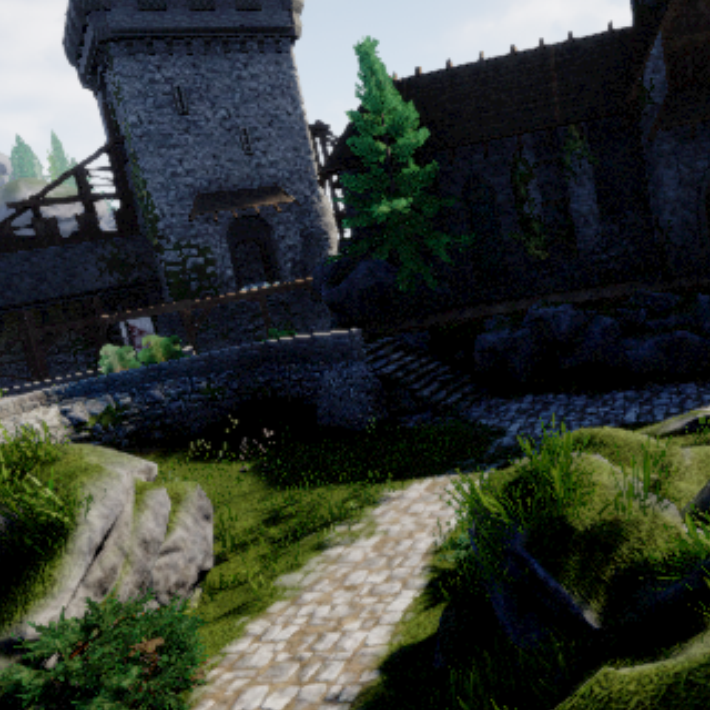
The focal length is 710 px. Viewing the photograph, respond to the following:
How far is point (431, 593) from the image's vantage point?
9171mm

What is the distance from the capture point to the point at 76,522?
31.5ft

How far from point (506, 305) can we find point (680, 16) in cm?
1053

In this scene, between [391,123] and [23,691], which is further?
[391,123]

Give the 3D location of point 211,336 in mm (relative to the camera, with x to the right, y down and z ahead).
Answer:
(-7539, -1138, 41807)

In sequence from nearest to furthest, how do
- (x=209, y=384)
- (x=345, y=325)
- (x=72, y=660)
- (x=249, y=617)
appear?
(x=72, y=660)
(x=249, y=617)
(x=209, y=384)
(x=345, y=325)

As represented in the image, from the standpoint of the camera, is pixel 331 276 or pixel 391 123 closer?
pixel 391 123

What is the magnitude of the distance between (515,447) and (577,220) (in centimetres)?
1320

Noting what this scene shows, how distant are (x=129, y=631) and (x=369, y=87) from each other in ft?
66.9

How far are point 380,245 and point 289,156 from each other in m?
19.3

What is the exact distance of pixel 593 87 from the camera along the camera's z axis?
24546 millimetres

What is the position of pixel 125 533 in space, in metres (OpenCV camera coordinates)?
(-2.93, 2.36, 10.25)

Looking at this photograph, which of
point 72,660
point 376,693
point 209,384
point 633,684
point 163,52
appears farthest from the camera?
point 163,52

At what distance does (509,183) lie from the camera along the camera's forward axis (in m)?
26.3

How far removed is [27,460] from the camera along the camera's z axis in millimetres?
11334

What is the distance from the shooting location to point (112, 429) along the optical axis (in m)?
20.4

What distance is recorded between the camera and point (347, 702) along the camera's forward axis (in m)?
7.19

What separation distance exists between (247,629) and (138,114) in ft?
119

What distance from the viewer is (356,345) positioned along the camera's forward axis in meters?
20.0

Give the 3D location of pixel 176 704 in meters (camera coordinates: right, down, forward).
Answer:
(-1.65, 3.40, 7.45)

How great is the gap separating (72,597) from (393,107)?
20.4 m

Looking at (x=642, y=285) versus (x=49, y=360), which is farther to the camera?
(x=49, y=360)

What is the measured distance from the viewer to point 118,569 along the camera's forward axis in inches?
387
